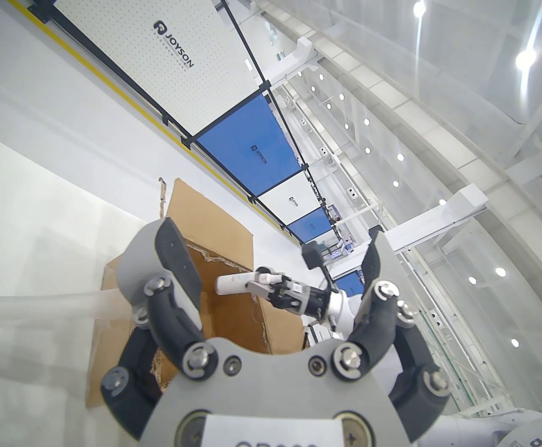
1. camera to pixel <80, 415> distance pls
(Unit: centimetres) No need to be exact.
around 25 centimetres
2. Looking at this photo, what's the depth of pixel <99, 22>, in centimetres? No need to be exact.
around 131 centimetres
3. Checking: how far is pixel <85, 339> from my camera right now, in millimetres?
around 303 millimetres
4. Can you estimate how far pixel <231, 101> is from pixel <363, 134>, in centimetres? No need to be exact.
around 553 centimetres
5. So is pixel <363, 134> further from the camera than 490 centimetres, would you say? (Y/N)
Y
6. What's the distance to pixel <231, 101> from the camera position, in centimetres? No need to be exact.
around 211 centimetres
